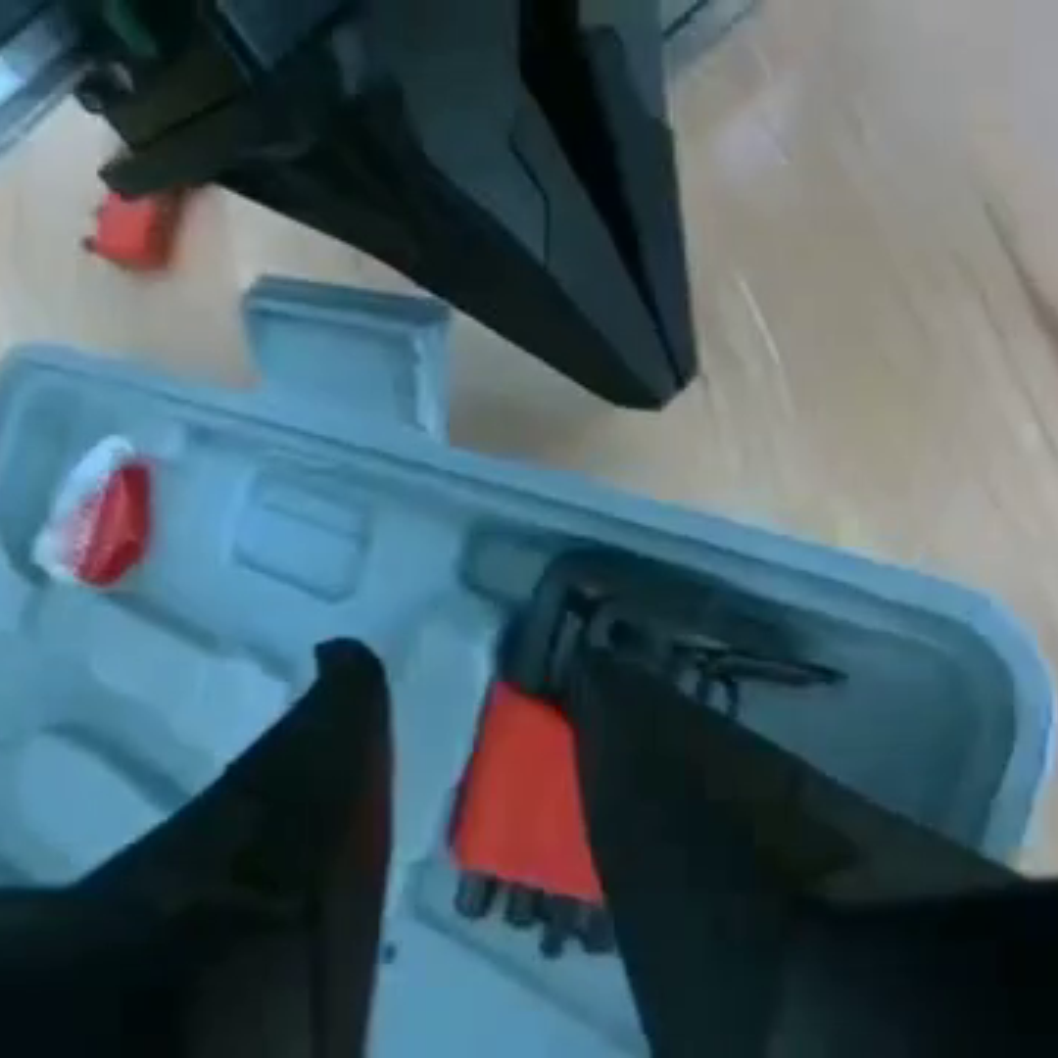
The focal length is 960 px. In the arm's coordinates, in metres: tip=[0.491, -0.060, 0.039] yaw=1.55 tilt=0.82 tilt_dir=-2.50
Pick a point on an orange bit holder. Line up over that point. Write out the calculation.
Orange bit holder: at (527, 794)
Spot straight below the gripper: (638, 716)
Gap right in the picture ≈ -0.012 m
Gap up in the picture ≈ -0.012 m
Picture right, in the arm's axes = (cos(yaw), sin(yaw)) = (cos(1.55), sin(1.55)) = (0.021, 1.000)
Picture up, in the arm's axes = (-sin(yaw), cos(yaw)) = (-1.000, 0.021)
Move = gap right × picture right + gap up × picture up = -0.012 × (0.021, 1.000) + (-0.012) × (-1.000, 0.021) = (0.012, -0.012) m
Goal = tip + move = (0.491, -0.060) + (0.012, -0.012) = (0.503, -0.072) m
Distance to move = √(0.012² + (-0.012)²) = 0.017 m
Lined up to begin with (within 0.02 m)? 0.017 < 0.02, so yes
